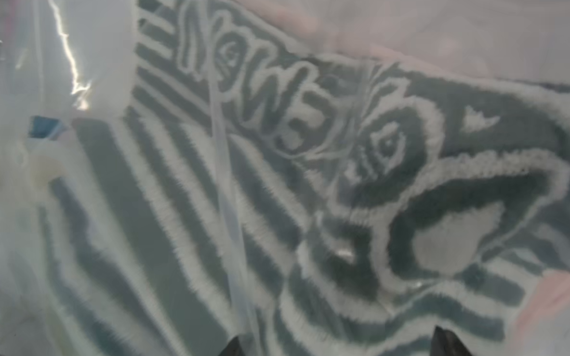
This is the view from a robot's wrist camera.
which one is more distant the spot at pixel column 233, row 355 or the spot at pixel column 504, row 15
the spot at pixel column 504, row 15
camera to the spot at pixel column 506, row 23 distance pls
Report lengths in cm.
15.5 cm
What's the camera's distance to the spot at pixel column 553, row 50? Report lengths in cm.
14.3 cm
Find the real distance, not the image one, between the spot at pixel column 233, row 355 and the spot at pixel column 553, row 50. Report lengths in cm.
19.1 cm
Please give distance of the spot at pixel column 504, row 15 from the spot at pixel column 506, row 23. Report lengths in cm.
0.4 cm
